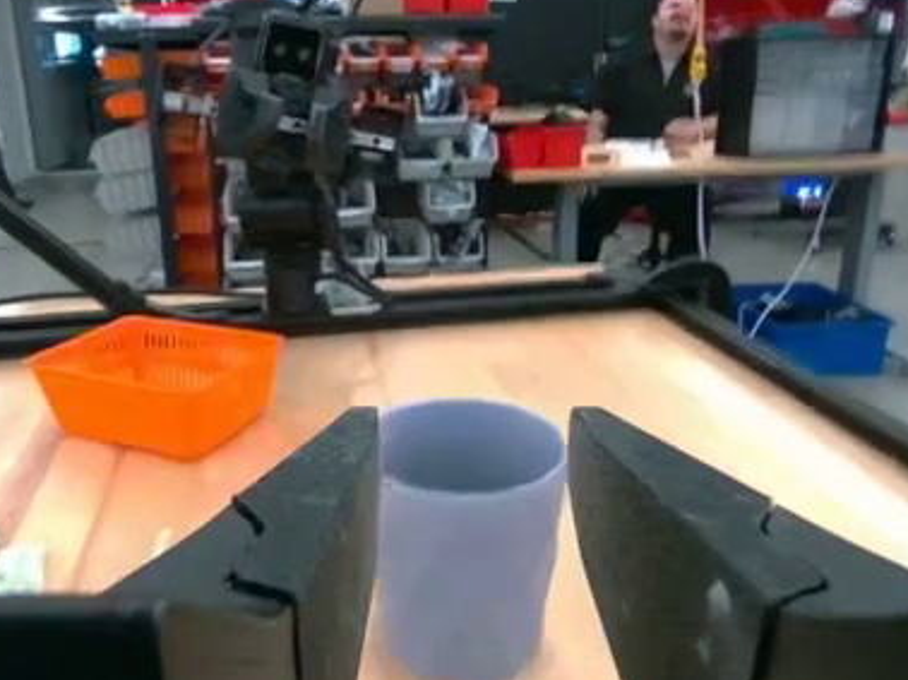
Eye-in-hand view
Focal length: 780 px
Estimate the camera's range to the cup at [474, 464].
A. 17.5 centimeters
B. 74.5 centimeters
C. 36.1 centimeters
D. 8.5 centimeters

C. 36.1 centimeters

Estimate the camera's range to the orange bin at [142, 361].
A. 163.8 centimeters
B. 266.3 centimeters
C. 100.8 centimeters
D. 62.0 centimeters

D. 62.0 centimeters

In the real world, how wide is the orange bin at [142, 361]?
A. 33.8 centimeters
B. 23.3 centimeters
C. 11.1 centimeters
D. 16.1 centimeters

D. 16.1 centimeters

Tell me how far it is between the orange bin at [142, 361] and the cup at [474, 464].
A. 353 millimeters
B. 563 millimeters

A. 353 millimeters

